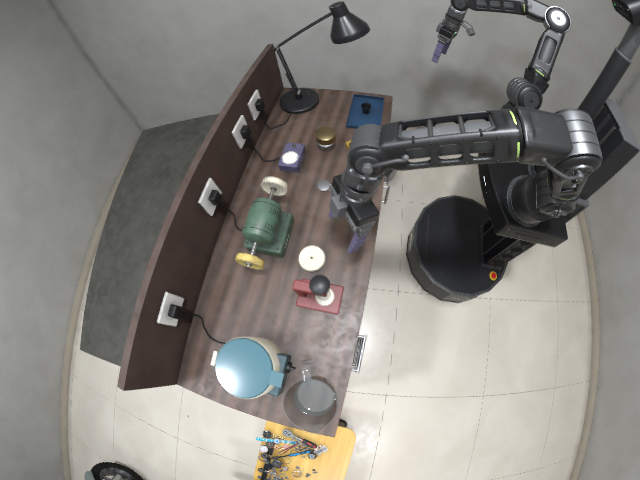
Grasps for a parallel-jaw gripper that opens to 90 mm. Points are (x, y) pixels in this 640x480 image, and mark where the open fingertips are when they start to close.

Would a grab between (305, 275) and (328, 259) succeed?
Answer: Yes

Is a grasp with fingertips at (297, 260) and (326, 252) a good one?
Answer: Yes

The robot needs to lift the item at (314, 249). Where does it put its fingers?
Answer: [[297, 266], [327, 255]]

